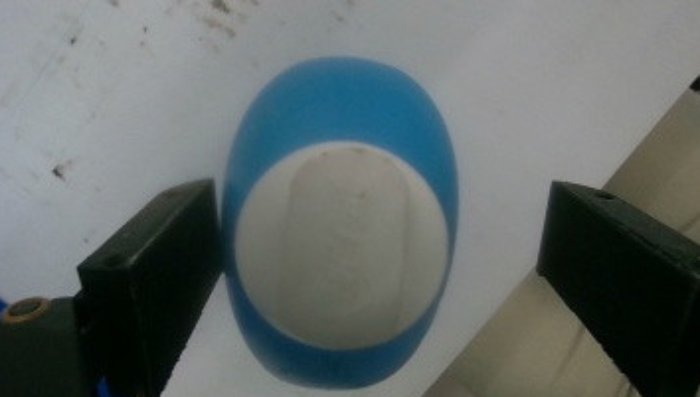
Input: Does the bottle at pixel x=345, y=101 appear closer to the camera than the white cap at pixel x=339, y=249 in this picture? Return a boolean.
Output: false
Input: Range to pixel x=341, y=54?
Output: 24.2 centimeters
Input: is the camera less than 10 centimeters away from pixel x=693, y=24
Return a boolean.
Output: false
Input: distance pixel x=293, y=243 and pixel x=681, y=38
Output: 29.0 centimeters
